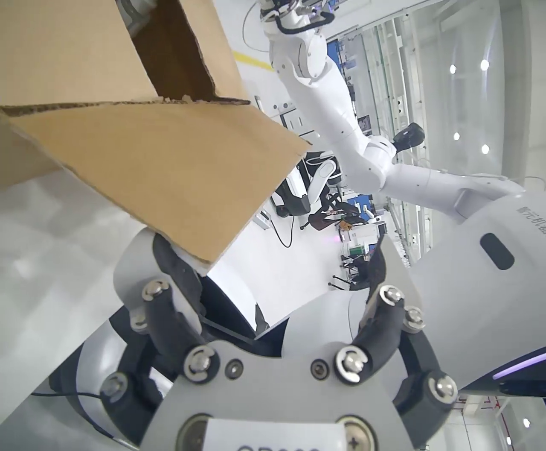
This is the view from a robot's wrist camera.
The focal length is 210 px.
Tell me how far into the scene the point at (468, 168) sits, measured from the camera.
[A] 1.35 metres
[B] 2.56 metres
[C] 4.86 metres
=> C
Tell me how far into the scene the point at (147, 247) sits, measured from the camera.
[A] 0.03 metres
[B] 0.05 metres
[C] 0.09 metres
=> C
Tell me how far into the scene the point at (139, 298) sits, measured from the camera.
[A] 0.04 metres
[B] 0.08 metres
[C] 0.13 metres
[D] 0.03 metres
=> B
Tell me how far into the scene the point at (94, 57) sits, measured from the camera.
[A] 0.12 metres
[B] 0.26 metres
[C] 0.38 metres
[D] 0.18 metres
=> A
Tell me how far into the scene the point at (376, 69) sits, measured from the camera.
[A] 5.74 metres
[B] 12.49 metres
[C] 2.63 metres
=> A
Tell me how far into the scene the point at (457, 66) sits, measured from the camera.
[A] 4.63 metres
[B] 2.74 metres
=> A
